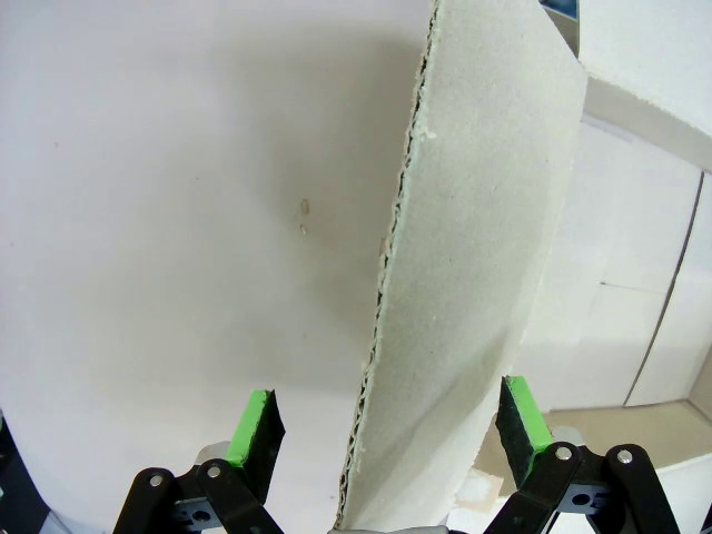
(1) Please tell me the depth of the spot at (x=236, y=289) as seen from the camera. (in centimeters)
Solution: 26.8 cm.
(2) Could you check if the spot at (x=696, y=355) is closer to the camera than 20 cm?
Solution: No.
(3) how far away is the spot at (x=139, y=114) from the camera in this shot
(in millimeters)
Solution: 224 mm.
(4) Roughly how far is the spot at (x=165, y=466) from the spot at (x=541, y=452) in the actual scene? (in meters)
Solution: 0.354 m.
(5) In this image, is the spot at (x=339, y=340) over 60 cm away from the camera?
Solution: No.
